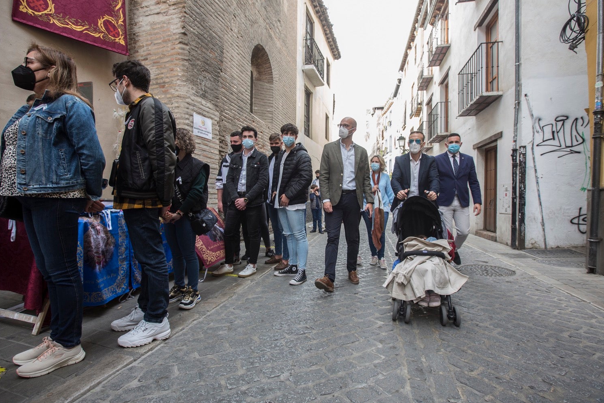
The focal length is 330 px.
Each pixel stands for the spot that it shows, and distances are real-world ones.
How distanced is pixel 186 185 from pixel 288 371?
2.15 meters

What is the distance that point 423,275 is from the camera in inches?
118

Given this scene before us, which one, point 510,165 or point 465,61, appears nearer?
point 510,165

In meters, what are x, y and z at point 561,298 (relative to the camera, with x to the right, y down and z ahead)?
(3.09, 1.15, 3.92)

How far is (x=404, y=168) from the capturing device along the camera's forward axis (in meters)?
4.82

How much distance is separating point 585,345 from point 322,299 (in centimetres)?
233

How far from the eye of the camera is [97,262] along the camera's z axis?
129 inches

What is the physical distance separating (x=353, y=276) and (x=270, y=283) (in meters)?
1.12

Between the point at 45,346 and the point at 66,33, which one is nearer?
the point at 45,346

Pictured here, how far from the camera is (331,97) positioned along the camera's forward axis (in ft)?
73.8

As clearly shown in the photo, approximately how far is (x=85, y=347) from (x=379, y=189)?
4688mm

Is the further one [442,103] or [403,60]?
[403,60]

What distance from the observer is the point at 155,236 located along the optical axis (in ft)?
8.97

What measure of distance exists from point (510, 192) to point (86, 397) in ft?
29.2

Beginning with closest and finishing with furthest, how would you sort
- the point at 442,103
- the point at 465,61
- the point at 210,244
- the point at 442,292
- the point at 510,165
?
the point at 442,292
the point at 210,244
the point at 510,165
the point at 465,61
the point at 442,103

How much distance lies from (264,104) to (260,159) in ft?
21.5

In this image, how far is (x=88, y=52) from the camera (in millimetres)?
5818

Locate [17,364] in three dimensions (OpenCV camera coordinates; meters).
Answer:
(-2.00, 1.15, 2.33)

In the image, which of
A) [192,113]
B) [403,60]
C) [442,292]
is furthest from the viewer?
[403,60]

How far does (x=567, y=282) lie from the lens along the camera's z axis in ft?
15.1

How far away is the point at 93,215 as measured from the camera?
3.42 m

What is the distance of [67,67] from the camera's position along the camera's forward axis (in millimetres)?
2392

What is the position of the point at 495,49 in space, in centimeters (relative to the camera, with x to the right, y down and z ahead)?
(551, -431, 949)
